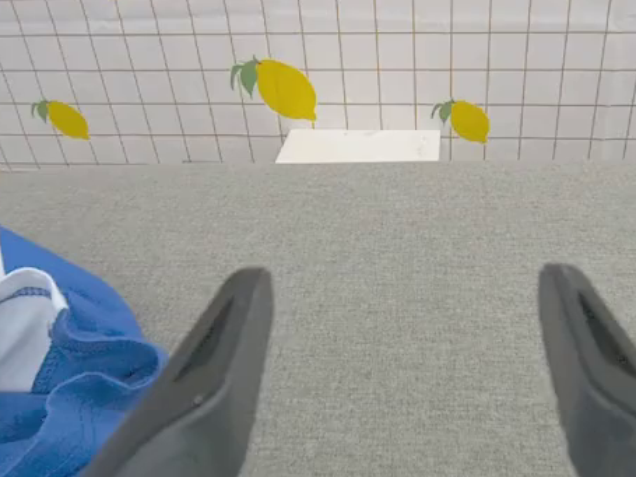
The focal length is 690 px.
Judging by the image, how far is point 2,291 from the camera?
25.5cm

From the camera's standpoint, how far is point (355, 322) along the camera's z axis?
1.026 ft

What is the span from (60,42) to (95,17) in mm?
70

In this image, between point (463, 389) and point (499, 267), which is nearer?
point (463, 389)

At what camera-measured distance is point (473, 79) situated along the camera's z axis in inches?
35.38

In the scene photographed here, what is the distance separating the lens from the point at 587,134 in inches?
35.95

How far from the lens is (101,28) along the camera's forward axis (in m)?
0.948

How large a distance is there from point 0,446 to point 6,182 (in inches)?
12.19

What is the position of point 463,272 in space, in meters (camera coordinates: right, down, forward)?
(0.072, 0.016, 0.336)

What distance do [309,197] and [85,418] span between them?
21.4 centimetres

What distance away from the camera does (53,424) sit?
223 millimetres

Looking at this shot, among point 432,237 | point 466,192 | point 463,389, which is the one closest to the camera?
point 463,389

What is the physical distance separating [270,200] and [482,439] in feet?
0.704

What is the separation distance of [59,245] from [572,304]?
14.13 inches

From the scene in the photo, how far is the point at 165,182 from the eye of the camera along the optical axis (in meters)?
0.460

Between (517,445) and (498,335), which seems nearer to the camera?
(517,445)

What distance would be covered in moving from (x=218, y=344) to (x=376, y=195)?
32.4cm

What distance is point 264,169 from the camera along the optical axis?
463 millimetres

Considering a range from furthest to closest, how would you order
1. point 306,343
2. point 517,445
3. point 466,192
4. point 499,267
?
point 466,192
point 499,267
point 306,343
point 517,445

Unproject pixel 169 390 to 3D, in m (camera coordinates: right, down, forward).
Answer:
(-0.019, 0.019, 0.088)

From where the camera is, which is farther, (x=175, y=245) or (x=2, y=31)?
(x=2, y=31)

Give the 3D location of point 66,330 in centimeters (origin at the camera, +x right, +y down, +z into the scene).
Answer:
(-9.0, 3.3, 25.4)

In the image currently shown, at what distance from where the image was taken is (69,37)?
96.4 centimetres
